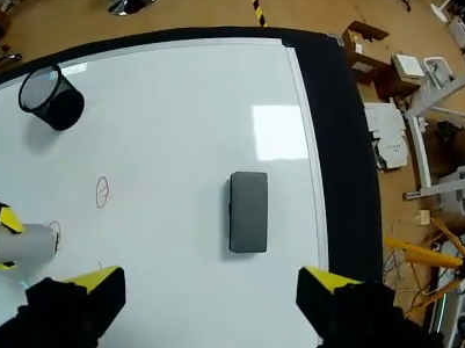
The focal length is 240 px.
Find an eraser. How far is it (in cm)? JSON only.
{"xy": [248, 209], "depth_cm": 32.2}
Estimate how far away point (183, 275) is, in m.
0.342
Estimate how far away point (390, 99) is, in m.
1.195
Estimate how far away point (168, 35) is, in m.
0.413
